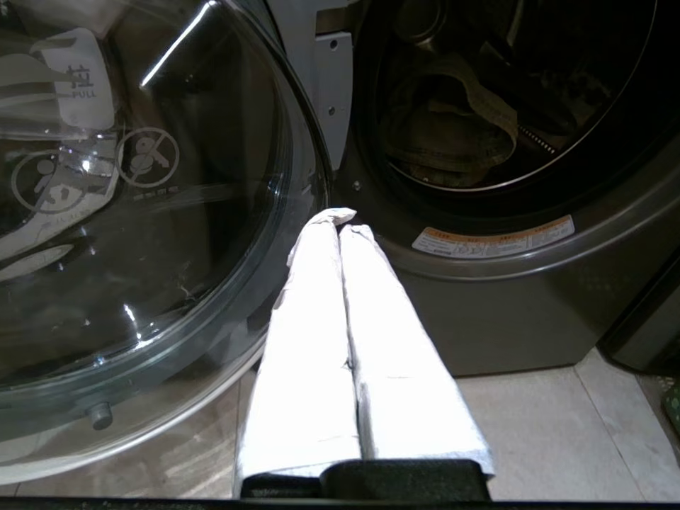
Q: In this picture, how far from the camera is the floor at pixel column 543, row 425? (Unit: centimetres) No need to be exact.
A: Roughly 88 cm.
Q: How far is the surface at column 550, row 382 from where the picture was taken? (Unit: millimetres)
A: Roughly 958 mm.
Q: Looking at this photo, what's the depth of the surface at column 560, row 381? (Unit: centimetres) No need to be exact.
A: Roughly 96 cm.
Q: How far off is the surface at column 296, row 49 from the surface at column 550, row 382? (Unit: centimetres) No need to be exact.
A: Roughly 84 cm.
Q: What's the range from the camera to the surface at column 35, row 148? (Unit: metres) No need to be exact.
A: Roughly 0.49 m.
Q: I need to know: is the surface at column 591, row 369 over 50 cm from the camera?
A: Yes.
